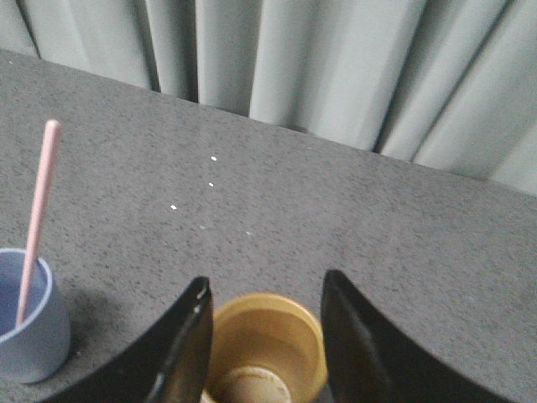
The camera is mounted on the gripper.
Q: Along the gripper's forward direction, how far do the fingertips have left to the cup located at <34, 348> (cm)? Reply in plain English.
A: The cup located at <34, 348>: 13.6 cm.
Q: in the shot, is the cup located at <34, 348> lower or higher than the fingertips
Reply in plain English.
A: In the shot, the cup located at <34, 348> appears lower than the fingertips.
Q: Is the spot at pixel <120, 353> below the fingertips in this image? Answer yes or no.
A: Yes.
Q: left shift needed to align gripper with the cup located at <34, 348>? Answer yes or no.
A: yes
